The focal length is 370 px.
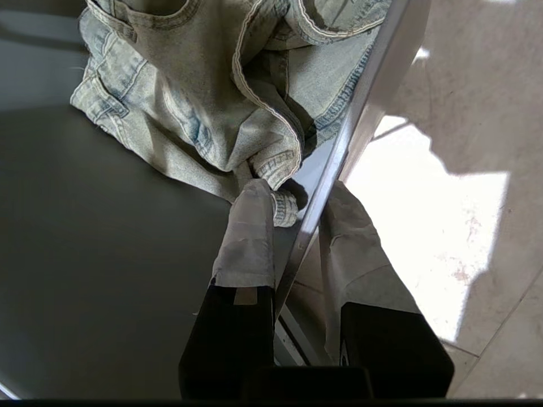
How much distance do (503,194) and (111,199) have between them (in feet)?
1.474

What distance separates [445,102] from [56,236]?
426mm

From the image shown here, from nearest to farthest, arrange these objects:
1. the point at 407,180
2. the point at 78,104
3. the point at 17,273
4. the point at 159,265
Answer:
the point at 17,273, the point at 159,265, the point at 78,104, the point at 407,180

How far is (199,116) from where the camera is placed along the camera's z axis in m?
0.309

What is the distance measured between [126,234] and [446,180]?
0.390m

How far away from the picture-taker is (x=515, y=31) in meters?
0.381

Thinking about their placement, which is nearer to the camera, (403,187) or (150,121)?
(150,121)

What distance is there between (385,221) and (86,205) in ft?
1.234

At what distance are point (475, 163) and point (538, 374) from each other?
0.331m

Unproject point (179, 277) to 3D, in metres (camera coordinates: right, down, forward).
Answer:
(-0.064, 0.051, 0.252)

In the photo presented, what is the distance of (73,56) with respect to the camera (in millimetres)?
361

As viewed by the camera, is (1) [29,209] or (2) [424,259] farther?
(2) [424,259]

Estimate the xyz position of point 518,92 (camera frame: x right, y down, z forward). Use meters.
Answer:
(0.274, -0.123, 0.409)

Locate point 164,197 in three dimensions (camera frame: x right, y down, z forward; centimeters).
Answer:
(-9.7, -0.5, 32.9)

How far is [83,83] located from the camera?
37.1 cm

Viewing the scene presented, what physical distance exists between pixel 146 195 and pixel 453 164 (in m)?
0.368

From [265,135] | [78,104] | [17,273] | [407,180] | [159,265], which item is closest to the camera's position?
[17,273]

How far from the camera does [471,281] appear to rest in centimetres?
50.6

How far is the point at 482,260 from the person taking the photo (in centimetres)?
49.2

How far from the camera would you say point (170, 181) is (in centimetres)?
35.1

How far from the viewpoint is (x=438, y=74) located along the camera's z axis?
426 mm

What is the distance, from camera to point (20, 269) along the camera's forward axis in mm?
215

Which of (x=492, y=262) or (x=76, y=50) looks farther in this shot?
(x=492, y=262)
